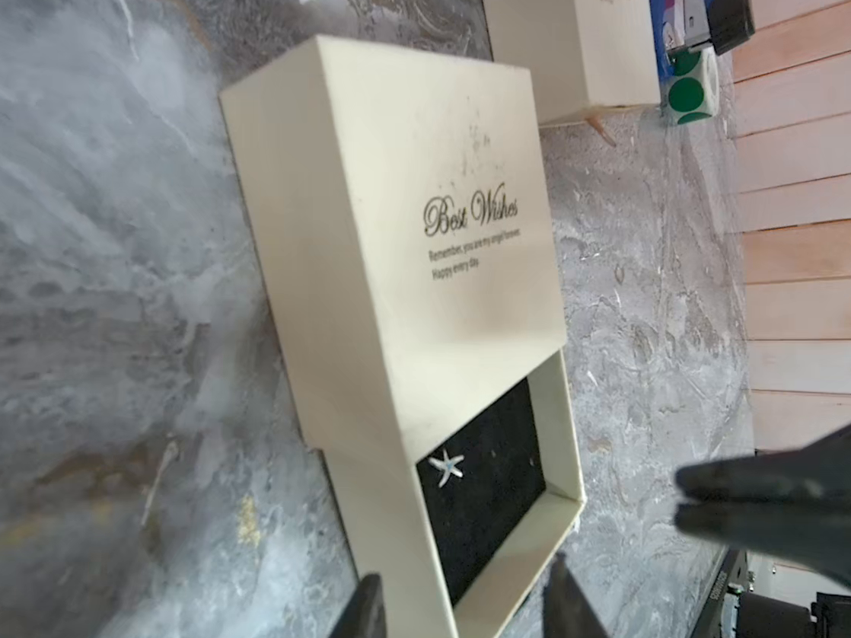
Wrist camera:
In the image seen by the wrist camera, must the arm shift upward or downward to aim at the cream drawer-style jewelry box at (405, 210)? Answer: Up
Along the line the hand is pointing, how far ahead of the fingertips does the cream drawer-style jewelry box lie in cm? No need to be exact. Answer: 4 centimeters
From the wrist camera view, is the cream drawer-style jewelry box on the gripper's left side? Answer: Yes
